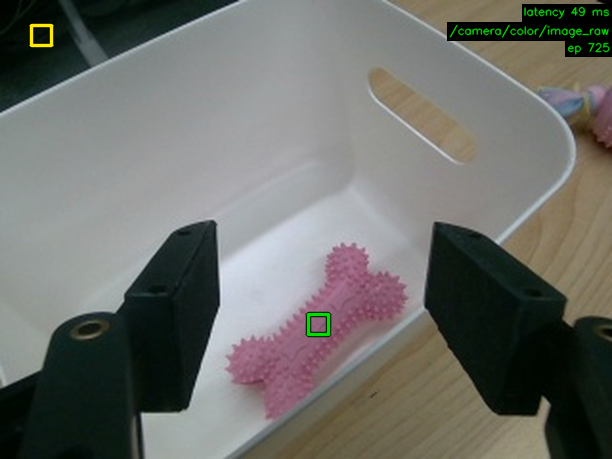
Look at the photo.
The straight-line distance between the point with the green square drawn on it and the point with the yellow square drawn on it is 1808 millimetres.
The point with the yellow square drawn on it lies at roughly 1516 millimetres from the camera.
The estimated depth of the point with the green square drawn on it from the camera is 250 millimetres.
